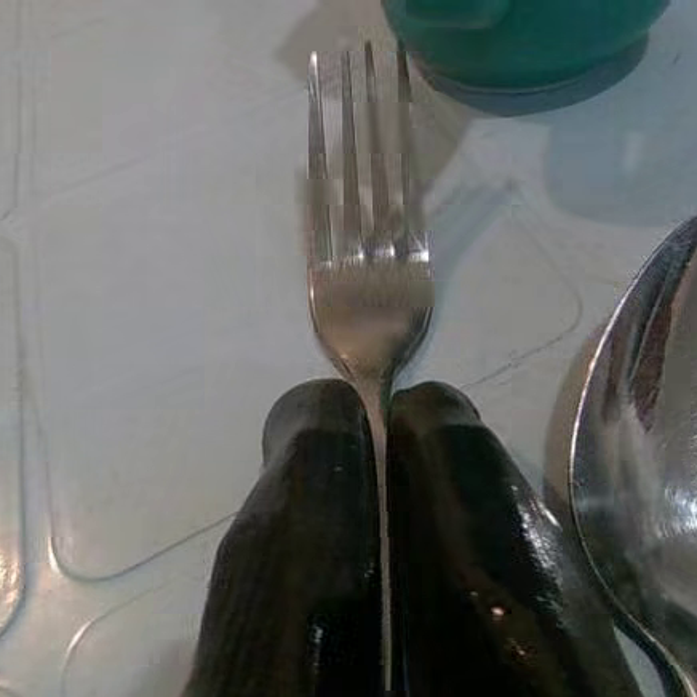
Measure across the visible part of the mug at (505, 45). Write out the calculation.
True span ~ 5.0 cm
Edges: (405, 45), (633, 45)
Span in pixels = 633 - 405 = 228 px
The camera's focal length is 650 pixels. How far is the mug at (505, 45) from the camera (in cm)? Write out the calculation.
Distance = focal length * true span / span in pixels = 650 * 5.0 / 228 = 14.3 cm
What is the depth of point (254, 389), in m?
0.12
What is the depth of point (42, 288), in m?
0.14
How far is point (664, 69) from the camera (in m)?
0.16
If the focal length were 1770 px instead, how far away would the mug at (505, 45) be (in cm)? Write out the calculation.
Distance = focal length * true span / span in pixels = 1770 * 5.0 / 228 = 38.8 cm
